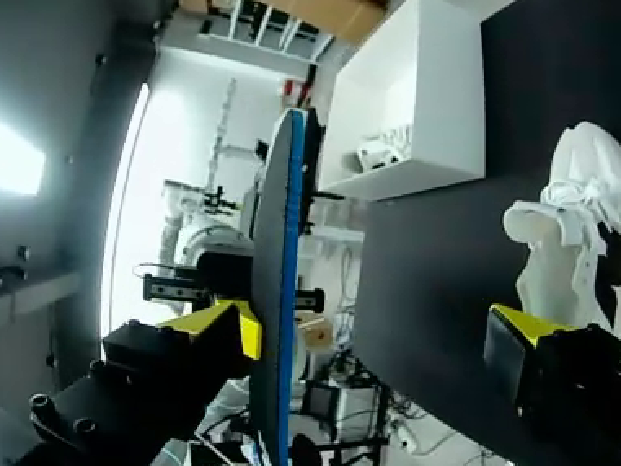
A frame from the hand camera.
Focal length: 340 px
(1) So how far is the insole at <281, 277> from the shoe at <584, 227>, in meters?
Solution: About 0.245 m apart.
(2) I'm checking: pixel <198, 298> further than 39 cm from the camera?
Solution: no
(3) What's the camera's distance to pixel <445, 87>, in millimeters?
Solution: Maybe 443 mm.
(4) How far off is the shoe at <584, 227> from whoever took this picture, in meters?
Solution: The shoe at <584, 227> sits about 0.217 m away.
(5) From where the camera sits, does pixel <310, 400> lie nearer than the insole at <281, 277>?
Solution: no
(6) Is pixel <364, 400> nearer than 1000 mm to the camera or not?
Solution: no
